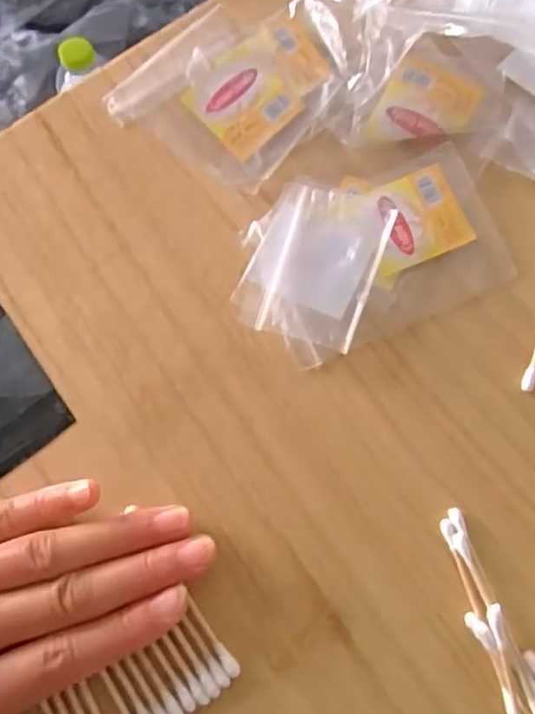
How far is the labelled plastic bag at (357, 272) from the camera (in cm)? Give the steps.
Endpoints: (237, 308), (479, 199)
Real size ≈ 11.0 cm
Apparent size = √((479 - 237)² + (308 - 199)²) = 265 px
Focal length ≈ 700 px
Depth = focal length × real size / apparent size = 700 × 11.0 / 265 = 29.1 cm
